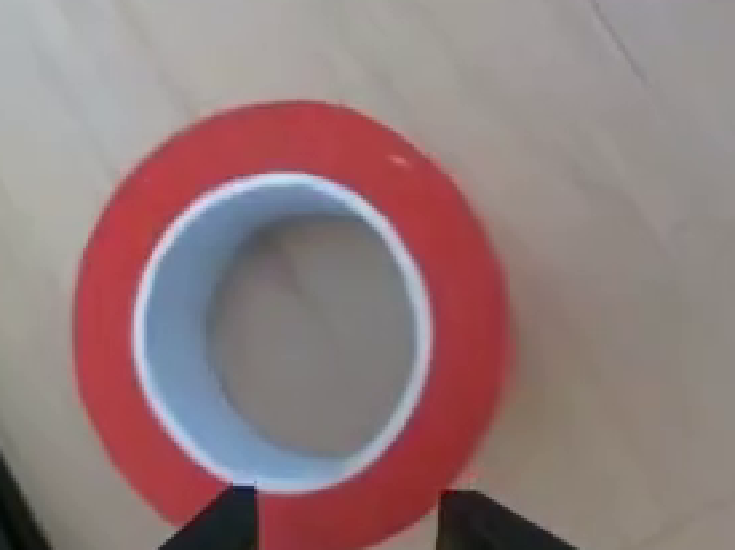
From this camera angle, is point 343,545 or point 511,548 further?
point 343,545

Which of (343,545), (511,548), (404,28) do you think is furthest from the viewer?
(404,28)

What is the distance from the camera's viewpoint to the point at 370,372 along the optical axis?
0.436 feet

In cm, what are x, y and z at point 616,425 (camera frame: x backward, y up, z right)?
(-12.6, -2.2, 3.5)

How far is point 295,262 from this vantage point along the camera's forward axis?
0.448ft

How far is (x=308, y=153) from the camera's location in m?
0.113

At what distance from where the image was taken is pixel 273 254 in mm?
137

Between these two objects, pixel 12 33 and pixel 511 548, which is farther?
pixel 12 33

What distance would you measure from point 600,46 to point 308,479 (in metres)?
0.073

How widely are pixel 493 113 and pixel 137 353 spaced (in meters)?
0.062

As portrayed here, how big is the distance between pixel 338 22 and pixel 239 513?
0.080 metres

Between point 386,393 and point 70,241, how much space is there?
6.0cm

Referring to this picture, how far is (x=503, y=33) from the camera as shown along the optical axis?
0.437ft

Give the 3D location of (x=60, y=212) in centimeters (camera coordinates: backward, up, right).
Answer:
(-14.6, 1.1, -5.3)

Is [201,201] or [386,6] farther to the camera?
[386,6]

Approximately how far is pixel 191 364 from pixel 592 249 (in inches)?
2.38

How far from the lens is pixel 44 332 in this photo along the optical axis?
0.475 feet

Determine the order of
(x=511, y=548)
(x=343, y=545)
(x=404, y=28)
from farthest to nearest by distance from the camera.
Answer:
(x=404, y=28) → (x=343, y=545) → (x=511, y=548)

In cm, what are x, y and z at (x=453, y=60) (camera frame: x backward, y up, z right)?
(-13.5, 3.2, 1.2)

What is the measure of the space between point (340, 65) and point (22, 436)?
0.082 m

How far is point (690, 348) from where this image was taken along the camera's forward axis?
12.5cm

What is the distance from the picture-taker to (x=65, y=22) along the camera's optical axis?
0.149 meters

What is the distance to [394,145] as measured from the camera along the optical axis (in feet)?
0.376
